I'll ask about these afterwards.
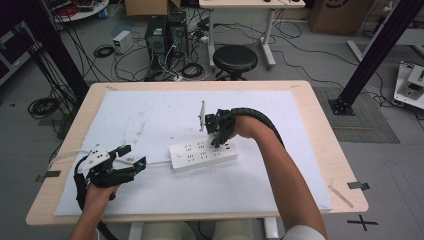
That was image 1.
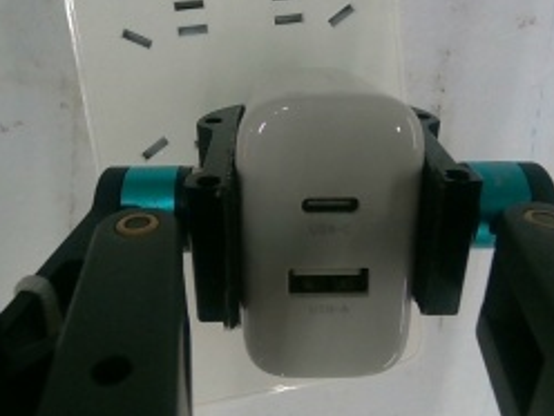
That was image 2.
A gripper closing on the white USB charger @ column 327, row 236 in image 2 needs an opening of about 32 mm.
